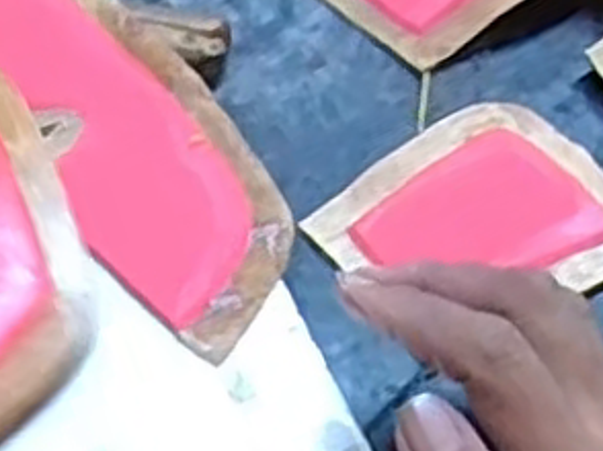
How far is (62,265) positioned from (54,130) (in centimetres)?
6.5

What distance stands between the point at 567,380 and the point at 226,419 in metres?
0.095

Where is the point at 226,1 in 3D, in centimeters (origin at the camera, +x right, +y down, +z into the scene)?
(-2.9, -8.7, 50.5)

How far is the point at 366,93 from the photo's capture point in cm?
47.9

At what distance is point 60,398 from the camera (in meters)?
0.362

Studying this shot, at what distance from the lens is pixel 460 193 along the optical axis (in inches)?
17.62

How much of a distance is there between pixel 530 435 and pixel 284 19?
0.776 ft

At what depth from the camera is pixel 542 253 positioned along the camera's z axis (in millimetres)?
436

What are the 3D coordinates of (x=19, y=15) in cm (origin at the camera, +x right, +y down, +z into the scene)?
(-9.9, -7.3, 45.2)

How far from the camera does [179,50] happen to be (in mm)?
455

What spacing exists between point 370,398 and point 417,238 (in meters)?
0.061

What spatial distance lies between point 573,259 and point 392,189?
63mm

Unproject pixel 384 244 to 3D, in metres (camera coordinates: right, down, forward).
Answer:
(0.027, 0.006, 0.432)

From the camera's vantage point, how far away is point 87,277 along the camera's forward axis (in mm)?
378

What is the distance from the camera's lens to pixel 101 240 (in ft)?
1.302

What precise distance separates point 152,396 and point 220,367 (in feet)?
0.070

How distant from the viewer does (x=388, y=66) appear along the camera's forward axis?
0.488 meters

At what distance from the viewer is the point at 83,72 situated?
0.438 m
